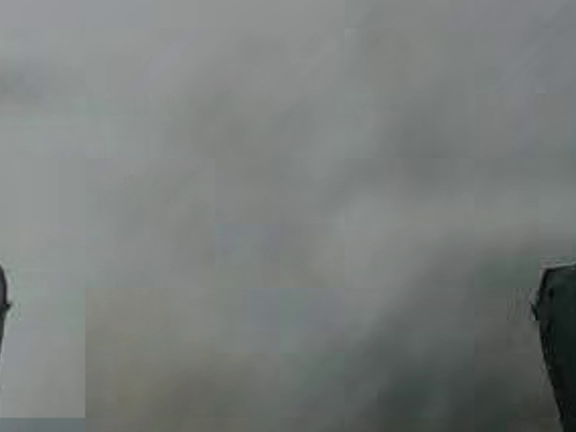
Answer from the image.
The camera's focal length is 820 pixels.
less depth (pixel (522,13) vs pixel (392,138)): Pixel (392,138)
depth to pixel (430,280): 15.7 cm
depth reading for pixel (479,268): 16.2 cm
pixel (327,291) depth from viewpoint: 15.2 cm
